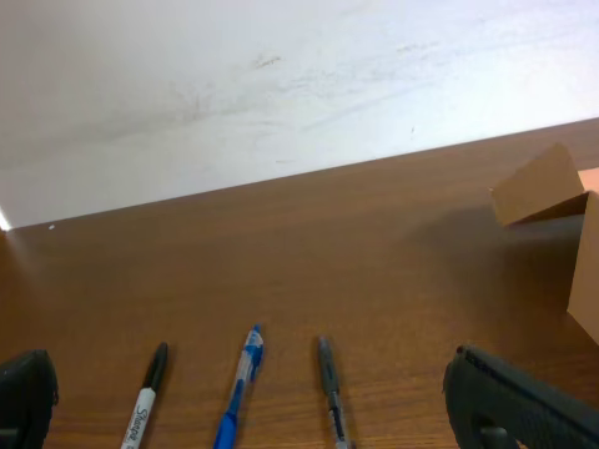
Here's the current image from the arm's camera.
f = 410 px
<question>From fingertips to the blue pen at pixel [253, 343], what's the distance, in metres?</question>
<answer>That's about 0.241 metres.</answer>
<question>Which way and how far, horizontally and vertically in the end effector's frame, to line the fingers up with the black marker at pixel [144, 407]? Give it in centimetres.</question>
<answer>To center the black marker at pixel [144, 407] on the tool axis, the gripper moves 8.5 centimetres to the left and 18.3 centimetres down.</answer>
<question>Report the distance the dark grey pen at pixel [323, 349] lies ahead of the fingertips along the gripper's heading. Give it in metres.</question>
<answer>About 0.168 metres along the axis.</answer>
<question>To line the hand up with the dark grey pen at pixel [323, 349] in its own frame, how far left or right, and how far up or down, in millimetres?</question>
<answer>Move the gripper 51 millimetres to the right and 151 millimetres down.</answer>
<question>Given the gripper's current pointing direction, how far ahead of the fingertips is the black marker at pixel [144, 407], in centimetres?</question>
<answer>About 14.1 centimetres along the axis.</answer>
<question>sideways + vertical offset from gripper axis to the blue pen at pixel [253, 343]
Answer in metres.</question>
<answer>Aligning the claw with the blue pen at pixel [253, 343] in the gripper's frame takes 0.003 metres to the left and 0.158 metres down.</answer>
